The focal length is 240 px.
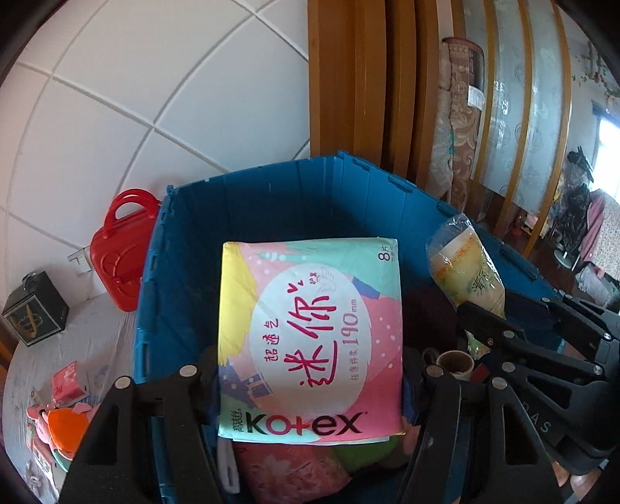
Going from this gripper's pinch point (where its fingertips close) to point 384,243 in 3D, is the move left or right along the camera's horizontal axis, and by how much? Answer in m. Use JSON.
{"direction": "right", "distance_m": 0.031}

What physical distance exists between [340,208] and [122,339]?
64.4cm

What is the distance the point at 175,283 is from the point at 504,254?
0.394m

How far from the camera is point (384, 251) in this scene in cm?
9.3

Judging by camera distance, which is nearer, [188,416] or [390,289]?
[188,416]

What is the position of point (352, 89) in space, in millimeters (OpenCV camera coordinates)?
(119, -478, 526)

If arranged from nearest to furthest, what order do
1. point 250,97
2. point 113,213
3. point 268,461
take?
point 268,461 < point 113,213 < point 250,97

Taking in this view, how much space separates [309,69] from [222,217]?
1.493 ft

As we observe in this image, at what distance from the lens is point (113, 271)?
42.4 cm

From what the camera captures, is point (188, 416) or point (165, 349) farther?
point (165, 349)

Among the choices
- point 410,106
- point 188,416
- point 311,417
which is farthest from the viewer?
point 410,106

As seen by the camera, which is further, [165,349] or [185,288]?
[185,288]

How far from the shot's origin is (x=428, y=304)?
25.6 cm

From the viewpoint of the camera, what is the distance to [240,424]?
73 mm

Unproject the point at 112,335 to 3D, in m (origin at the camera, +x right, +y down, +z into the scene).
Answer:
(-0.519, 0.192, 0.447)

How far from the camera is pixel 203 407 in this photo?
0.064 m

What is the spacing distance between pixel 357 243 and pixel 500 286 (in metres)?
0.107

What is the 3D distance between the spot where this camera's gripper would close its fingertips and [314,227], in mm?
477

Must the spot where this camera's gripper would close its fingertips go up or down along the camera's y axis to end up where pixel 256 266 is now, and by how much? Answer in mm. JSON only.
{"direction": "up", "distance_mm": 33}

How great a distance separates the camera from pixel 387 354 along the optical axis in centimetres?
8.2

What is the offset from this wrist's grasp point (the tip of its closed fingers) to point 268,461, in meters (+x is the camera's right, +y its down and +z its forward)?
(-0.033, 0.128, 0.012)

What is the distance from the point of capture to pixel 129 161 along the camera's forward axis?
44.6 centimetres

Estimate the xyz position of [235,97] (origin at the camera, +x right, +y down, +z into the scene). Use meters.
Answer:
(-0.197, -0.435, 0.498)

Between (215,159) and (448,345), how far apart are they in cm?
66.2

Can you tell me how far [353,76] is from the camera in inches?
19.73

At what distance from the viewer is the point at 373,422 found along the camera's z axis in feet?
0.238
